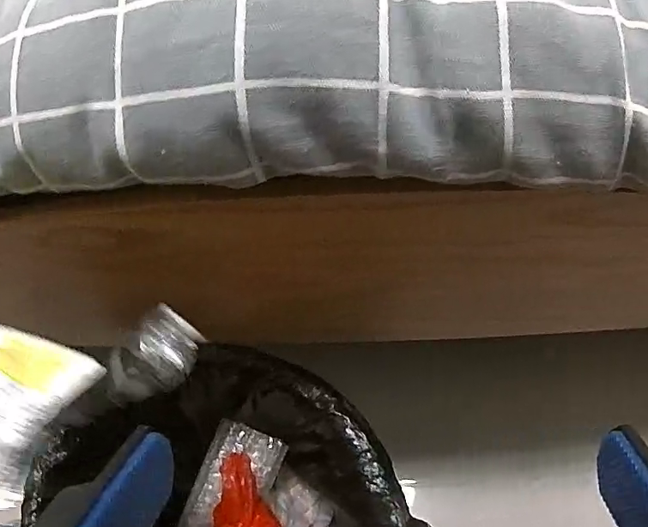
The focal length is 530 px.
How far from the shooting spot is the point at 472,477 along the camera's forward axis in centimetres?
54.0

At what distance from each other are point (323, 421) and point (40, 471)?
0.731 ft

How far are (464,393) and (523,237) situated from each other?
1.251 feet

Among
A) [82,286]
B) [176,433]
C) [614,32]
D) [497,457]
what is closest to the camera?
[614,32]

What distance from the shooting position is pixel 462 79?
16.9cm

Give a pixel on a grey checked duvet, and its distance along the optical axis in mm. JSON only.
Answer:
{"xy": [377, 29], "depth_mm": 167}

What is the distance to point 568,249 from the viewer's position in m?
0.26

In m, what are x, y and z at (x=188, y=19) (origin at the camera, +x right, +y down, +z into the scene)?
(-0.049, -0.085, 0.168)

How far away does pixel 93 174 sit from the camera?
0.20 m

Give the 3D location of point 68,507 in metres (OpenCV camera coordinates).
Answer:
(-0.046, 0.042, 0.078)

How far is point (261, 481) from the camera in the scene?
0.43 metres

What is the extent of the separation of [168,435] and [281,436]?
99mm

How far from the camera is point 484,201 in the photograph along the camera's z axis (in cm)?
23.0

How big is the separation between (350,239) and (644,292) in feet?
0.67

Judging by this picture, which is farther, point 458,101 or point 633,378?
point 633,378

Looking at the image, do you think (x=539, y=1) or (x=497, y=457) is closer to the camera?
(x=539, y=1)

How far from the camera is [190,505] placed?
0.41 meters

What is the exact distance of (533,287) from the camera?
300mm
